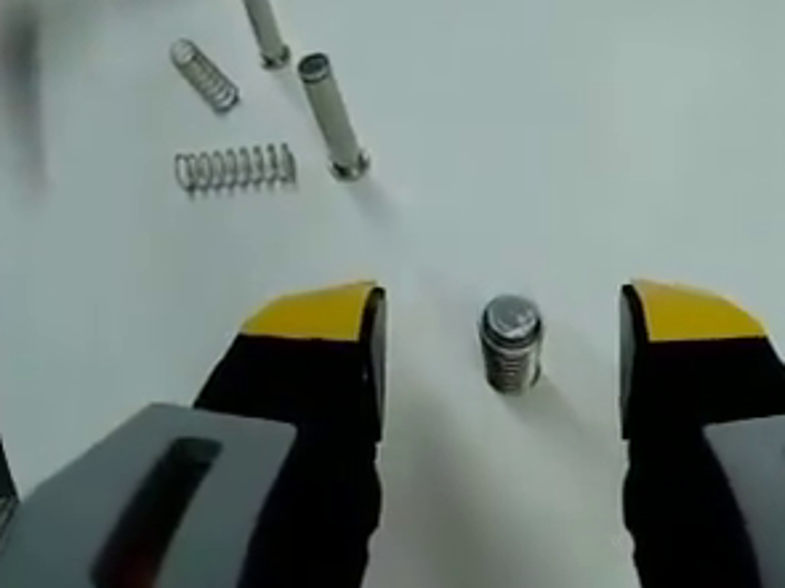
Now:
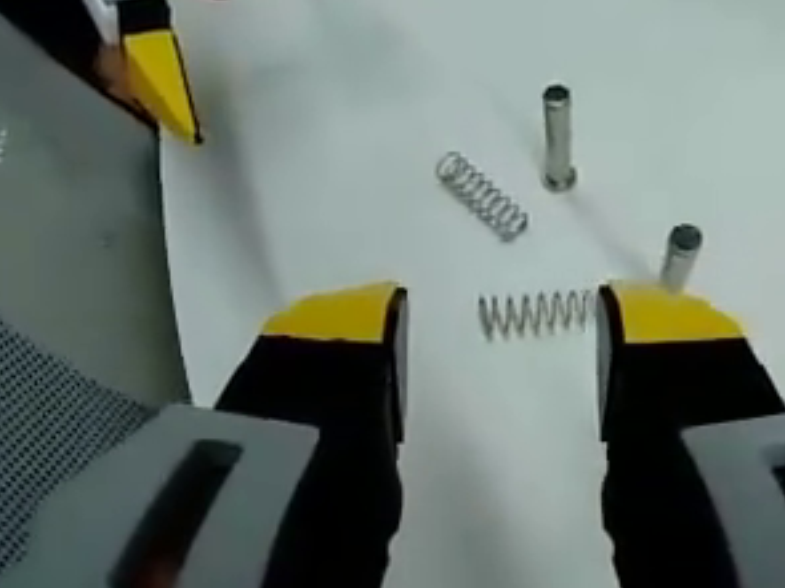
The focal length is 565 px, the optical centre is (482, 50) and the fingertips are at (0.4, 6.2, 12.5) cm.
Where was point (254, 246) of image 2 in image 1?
[36, 154]
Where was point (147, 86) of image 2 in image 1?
out of view
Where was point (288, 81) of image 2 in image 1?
[83, 6]
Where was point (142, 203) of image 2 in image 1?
out of view
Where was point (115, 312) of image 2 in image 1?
out of view
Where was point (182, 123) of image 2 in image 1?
out of view
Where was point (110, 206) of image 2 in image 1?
out of view
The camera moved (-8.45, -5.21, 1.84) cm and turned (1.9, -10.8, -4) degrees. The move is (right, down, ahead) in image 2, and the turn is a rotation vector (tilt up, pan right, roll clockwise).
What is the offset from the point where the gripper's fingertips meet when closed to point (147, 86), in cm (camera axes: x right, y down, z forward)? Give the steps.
Match in image 1: out of view, so can't triangulate
Depth by eye ≈ 20.1 cm
Right of the camera ≈ -13.6 cm
Down from the camera ≈ 1.5 cm
From the fingertips = (right, down, depth) − fingertips = (-13.6, 1.5, 20.1) − (0.4, 6.2, 12.5) = (-14.0, -4.7, 7.6) cm
Would closing now pinch that exact spot? no
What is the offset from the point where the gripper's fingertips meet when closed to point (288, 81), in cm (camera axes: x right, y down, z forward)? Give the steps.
Match in image 1: (83, 6)
Lens distortion: too large to triangulate
Depth by eye ≈ 34.5 cm
Right of the camera ≈ -12.4 cm
Down from the camera ≈ 1.9 cm
From the fingertips = (right, down, depth) − fingertips = (-12.4, 1.9, 34.5) − (0.4, 6.2, 12.5) = (-12.8, -4.3, 22.0) cm
Would closing now pinch that exact spot? no
